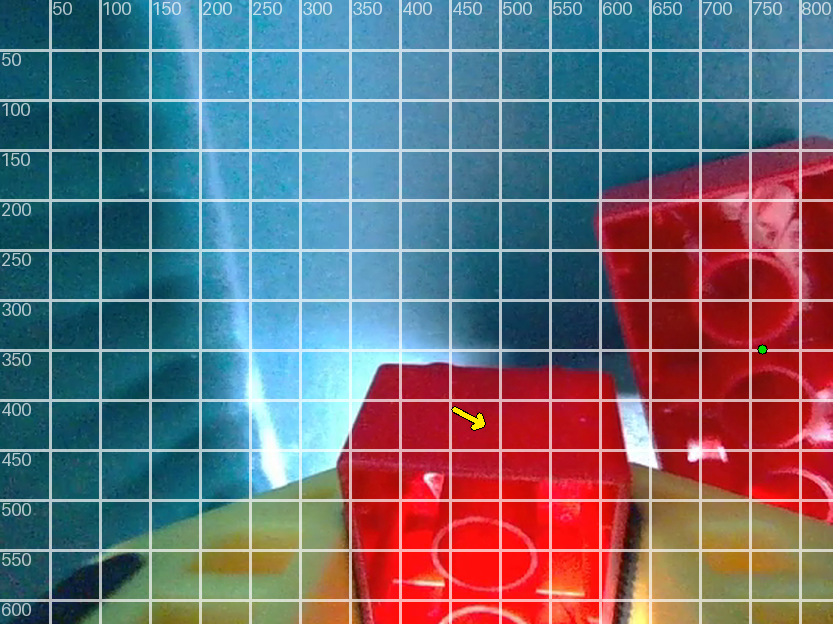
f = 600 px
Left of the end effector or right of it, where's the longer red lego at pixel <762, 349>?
Right
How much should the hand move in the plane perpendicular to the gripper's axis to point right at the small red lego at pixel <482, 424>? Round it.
Left: 0 centimetres, then up: 2 centimetres
